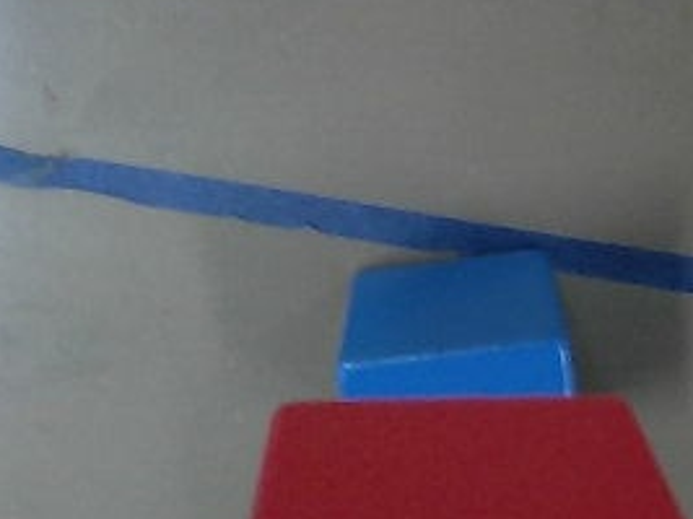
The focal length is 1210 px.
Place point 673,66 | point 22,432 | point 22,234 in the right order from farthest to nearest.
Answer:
point 22,432 → point 22,234 → point 673,66

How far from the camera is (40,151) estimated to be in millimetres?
291

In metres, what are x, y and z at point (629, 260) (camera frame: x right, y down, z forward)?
(0.068, 0.000, 0.291)

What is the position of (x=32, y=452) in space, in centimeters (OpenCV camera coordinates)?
(-8.3, 5.1, 32.5)

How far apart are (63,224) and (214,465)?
0.076m

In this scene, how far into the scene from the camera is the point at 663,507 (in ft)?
0.456

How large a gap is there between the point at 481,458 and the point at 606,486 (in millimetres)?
16

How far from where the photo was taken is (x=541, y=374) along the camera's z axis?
0.819 feet

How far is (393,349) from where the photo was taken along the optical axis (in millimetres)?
256

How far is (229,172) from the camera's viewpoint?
11.40 inches

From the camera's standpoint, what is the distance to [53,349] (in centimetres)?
31.2

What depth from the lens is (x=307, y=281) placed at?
0.299 meters

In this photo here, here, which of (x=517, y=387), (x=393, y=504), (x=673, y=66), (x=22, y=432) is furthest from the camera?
(x=22, y=432)

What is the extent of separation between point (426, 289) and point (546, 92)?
5.3 cm

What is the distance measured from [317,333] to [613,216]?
0.258 ft

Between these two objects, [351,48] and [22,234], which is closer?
[351,48]

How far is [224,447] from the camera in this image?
1.051 ft

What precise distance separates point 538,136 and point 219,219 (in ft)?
0.261

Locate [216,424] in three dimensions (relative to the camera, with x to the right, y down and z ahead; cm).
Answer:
(-3.4, 4.3, 31.8)

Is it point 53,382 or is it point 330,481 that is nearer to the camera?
point 330,481

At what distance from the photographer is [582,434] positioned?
0.155 meters

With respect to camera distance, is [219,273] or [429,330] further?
[219,273]

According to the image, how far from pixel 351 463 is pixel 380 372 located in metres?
0.103
